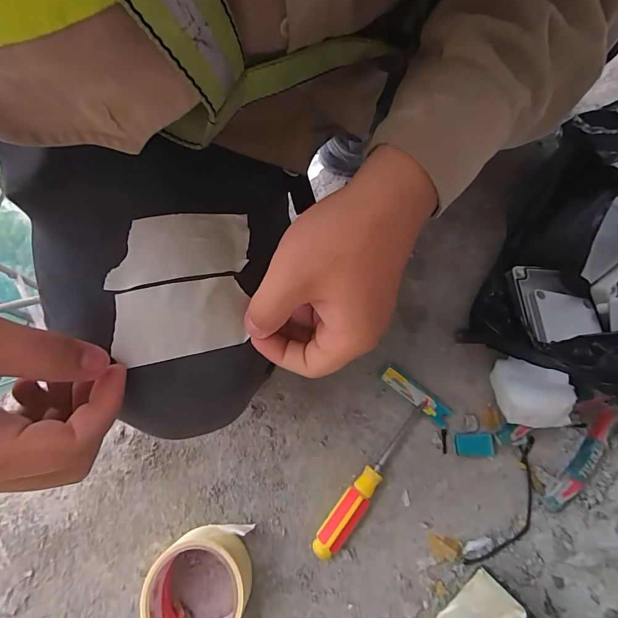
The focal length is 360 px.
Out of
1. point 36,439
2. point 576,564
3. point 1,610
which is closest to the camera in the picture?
point 36,439

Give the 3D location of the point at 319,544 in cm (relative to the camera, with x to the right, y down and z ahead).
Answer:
(1.1, 23.3, 37.5)

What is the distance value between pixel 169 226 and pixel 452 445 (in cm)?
37.8

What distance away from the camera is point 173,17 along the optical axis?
15.4 cm

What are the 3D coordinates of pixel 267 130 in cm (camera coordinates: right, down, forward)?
(-3.1, -13.5, 26.9)

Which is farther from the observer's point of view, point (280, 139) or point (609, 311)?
point (609, 311)

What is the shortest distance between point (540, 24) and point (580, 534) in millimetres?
434

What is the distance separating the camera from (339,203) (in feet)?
0.612

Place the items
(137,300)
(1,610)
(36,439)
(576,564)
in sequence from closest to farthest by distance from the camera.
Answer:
(36,439) < (137,300) < (576,564) < (1,610)

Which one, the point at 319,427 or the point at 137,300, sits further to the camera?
the point at 319,427

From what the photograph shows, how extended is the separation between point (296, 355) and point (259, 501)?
244mm

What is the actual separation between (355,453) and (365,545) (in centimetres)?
8.8

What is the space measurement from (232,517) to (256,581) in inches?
2.46

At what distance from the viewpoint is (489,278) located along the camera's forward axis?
43.5 cm

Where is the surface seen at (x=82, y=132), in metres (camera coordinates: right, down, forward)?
(-0.119, -0.093, 0.188)

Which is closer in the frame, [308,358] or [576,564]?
[308,358]

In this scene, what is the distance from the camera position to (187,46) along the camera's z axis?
0.539ft

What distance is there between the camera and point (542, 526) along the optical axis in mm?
383

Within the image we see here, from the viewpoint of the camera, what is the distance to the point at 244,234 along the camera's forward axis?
26.9 centimetres

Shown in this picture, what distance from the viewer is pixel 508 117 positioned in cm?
19.0

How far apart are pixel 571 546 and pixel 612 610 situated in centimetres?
7.9

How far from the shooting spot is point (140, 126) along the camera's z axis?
7.54 inches

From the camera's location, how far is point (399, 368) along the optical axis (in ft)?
1.429
